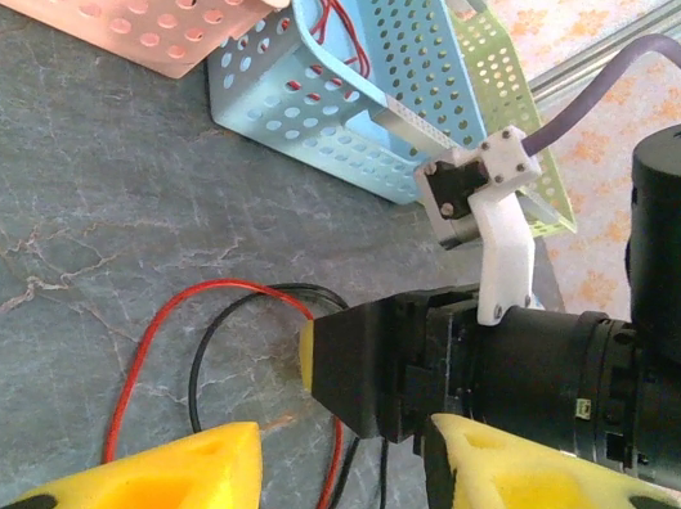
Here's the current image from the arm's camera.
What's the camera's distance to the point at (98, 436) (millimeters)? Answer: about 184 millimeters
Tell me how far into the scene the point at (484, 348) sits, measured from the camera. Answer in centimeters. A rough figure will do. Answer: about 20 centimeters
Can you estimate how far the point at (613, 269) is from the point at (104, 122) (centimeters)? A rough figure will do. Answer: about 70 centimeters
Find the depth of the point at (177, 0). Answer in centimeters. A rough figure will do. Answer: about 22 centimeters
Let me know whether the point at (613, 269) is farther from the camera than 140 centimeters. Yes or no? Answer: no
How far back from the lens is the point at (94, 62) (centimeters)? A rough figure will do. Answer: about 24 centimeters
